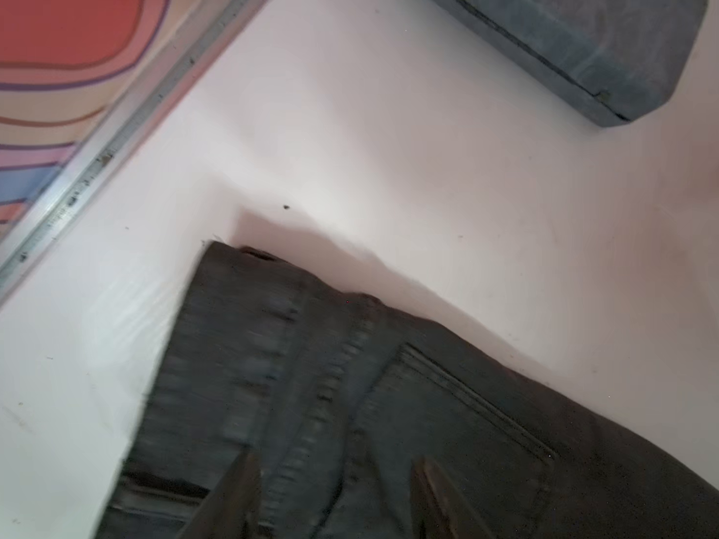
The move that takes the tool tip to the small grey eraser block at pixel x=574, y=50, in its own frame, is 11.9 centimeters to the right, 11.3 centimeters up and 13.1 centimeters forward.
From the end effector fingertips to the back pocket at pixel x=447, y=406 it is 11.7 centimeters.
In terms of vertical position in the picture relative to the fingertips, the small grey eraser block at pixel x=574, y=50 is further up.
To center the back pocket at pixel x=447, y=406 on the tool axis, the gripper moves 6.7 centimeters to the right and 5.5 centimeters down.
